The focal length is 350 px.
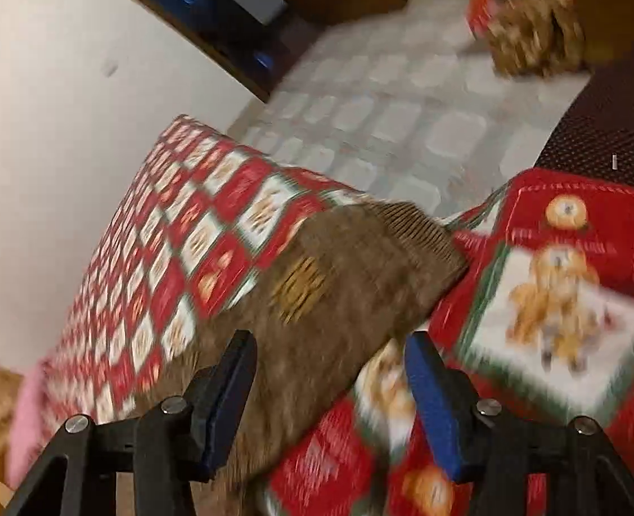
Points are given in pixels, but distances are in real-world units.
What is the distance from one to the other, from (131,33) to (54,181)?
3.086 ft

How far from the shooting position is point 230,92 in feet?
6.379

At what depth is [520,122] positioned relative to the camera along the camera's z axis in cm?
84.3

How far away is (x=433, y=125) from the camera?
1.081m

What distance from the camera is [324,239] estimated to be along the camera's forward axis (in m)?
0.281

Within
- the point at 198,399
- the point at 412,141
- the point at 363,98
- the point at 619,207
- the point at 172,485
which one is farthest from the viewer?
the point at 363,98

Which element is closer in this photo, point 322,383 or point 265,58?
point 322,383

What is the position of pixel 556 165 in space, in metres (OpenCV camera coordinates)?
(0.133, -0.051, 0.155)

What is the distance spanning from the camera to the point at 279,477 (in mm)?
211

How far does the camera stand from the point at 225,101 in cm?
194.3

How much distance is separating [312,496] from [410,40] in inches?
70.99

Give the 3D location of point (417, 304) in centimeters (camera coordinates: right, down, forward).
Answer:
(6.1, 2.9, 20.5)

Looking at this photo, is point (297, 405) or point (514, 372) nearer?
point (514, 372)

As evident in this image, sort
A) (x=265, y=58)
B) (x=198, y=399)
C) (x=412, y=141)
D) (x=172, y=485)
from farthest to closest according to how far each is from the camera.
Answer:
(x=265, y=58), (x=412, y=141), (x=198, y=399), (x=172, y=485)

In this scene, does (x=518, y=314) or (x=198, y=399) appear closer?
(x=198, y=399)

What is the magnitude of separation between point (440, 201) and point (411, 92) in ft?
1.907

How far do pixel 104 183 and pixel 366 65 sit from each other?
1.585m

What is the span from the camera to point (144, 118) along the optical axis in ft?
5.549

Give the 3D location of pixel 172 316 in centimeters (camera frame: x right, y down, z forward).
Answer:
(-19.2, 7.9, 43.0)

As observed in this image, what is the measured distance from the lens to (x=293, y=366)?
0.242 meters

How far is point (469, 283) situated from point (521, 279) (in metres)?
0.035

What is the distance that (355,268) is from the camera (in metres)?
0.248

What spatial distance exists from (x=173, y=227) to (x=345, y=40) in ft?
6.502
